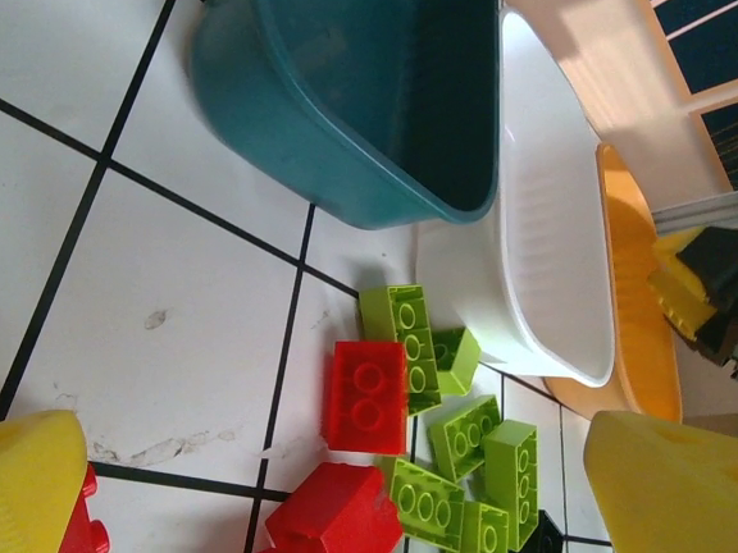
Where is the dark teal plastic tray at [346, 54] left-right relative to the gripper fingers, and how far? -> Maybe 1.0 centimetres to the right.
What is the projected distance from the fingertips to the dark teal plastic tray along the approach direction? -> Looks like 25.3 centimetres.
Teleop check: in the wrist view, should I jog up or down to line up with the dark teal plastic tray, and how far? -> Roughly 4.3 centimetres up.
